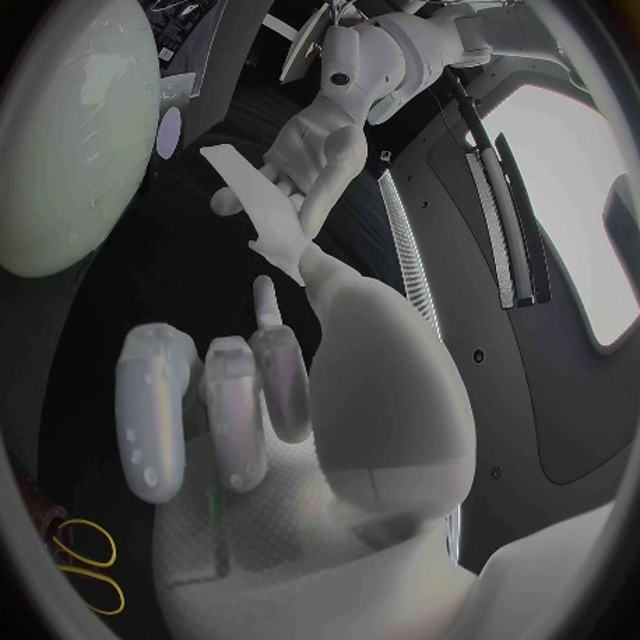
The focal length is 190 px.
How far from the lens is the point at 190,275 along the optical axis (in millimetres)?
566

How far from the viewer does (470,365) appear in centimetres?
107.3

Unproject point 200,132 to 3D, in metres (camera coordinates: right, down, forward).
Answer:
(-0.334, -0.427, 0.362)

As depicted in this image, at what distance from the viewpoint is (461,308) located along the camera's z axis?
1223 millimetres

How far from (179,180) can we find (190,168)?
10.6cm

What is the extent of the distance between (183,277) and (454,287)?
5.775 feet

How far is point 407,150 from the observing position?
7.200 ft

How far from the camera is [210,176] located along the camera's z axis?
742 millimetres

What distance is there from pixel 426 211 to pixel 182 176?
6.990 feet

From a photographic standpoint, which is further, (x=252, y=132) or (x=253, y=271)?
(x=252, y=132)

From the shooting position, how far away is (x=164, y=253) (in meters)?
0.512

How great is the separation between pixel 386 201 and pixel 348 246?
4.786 ft

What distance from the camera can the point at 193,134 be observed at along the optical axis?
0.335 meters

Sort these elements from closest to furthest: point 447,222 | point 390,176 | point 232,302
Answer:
point 232,302 → point 447,222 → point 390,176

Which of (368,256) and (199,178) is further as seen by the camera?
(368,256)

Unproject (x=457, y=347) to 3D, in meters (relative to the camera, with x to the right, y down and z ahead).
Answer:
(1.030, 0.163, 1.185)

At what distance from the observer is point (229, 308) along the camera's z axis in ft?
2.114

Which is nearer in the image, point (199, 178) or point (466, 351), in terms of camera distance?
point (199, 178)

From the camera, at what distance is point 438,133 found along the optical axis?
1733mm

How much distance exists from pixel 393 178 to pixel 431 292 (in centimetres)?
167.1

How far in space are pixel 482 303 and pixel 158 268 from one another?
6.072 feet

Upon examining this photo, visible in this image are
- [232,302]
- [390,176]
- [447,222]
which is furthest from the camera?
[390,176]

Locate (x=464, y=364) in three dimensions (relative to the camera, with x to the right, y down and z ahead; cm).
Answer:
(104.3, 25.3, 111.1)
